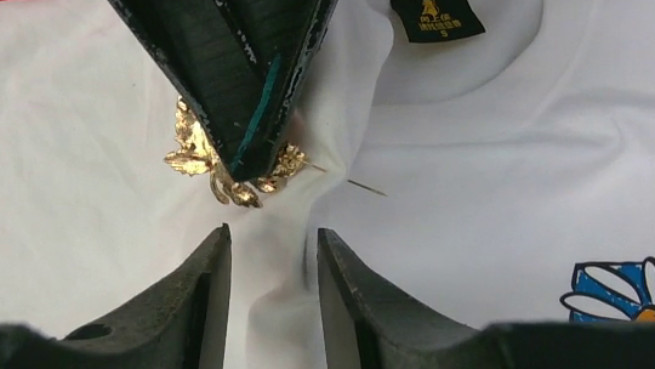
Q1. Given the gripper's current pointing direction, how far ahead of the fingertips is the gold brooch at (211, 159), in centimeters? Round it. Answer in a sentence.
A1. Along where the gripper points, the separation between its tips and the gold brooch at (211, 159) is 3 cm.

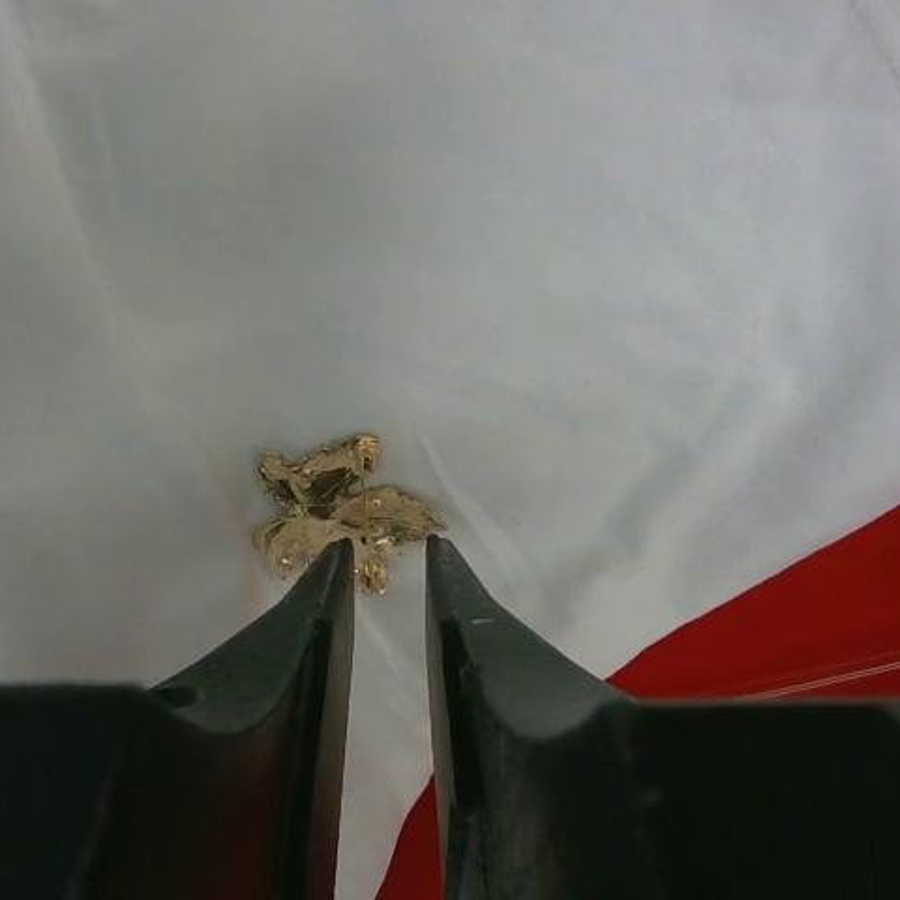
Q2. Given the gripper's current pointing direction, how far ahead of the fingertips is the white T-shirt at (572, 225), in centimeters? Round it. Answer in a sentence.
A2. Along where the gripper points, the separation between its tips and the white T-shirt at (572, 225) is 4 cm.

